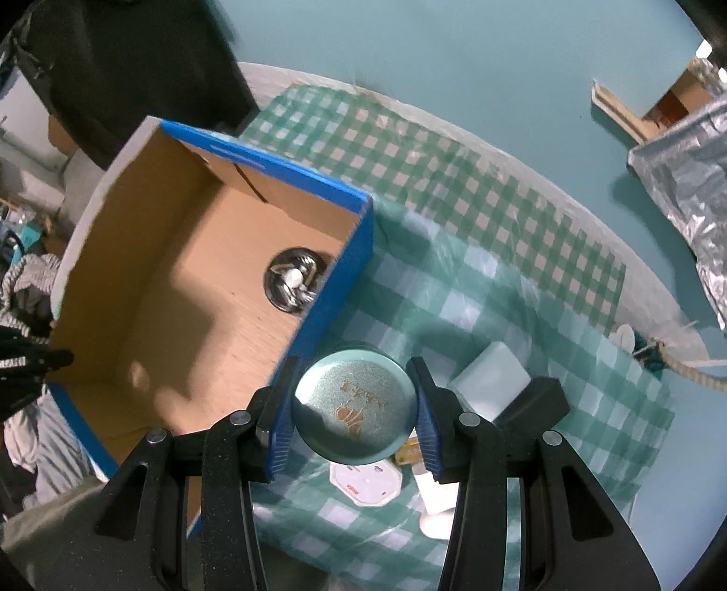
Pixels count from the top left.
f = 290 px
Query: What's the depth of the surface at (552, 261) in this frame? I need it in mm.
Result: 595
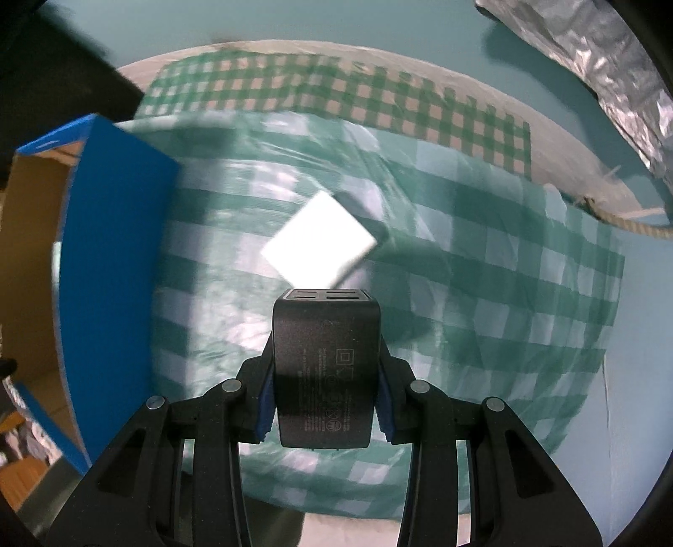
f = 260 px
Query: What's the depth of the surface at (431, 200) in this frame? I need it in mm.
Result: 183
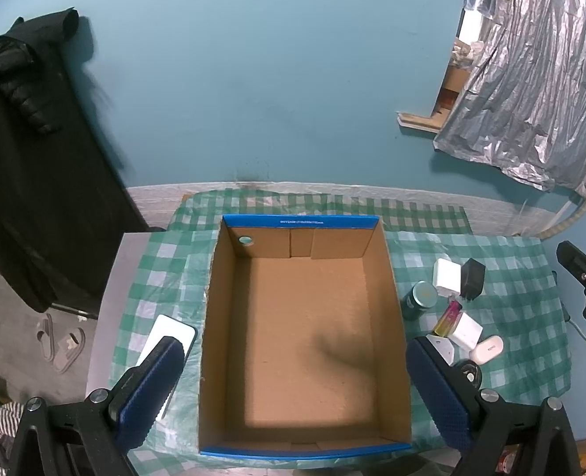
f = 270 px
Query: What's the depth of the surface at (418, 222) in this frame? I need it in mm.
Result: 930
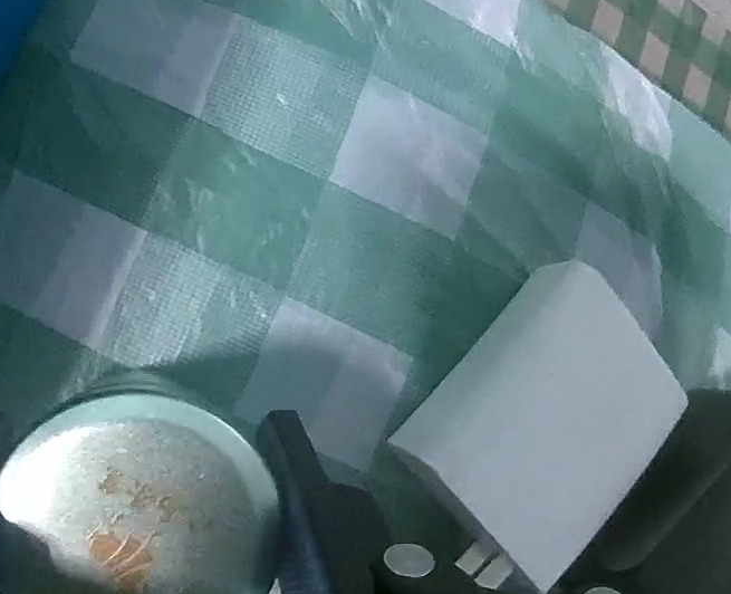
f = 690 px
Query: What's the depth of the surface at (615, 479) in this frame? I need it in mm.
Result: 149
